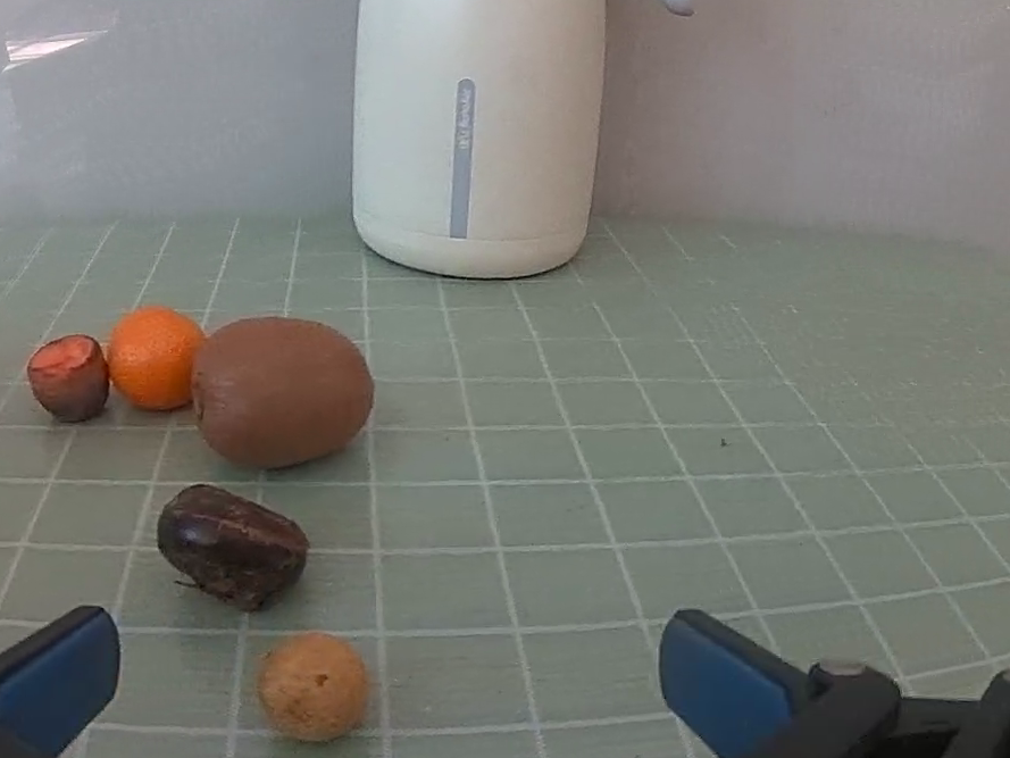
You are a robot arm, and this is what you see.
Query: Guess how far the small orange fruit @ [150, 349] is from the lens.
Result: 0.297 meters.
Query: Give the 3D distance separating the small orange fruit @ [150, 349] and the kiwi @ [283, 390].
Result: 0.065 meters.
Query: 0.1 meters wide hole, the kiwi @ [283, 390] pass or not
Result: Yes.
Query: What's the camera depth reading for the kiwi @ [283, 390]?
Result: 0.264 meters.
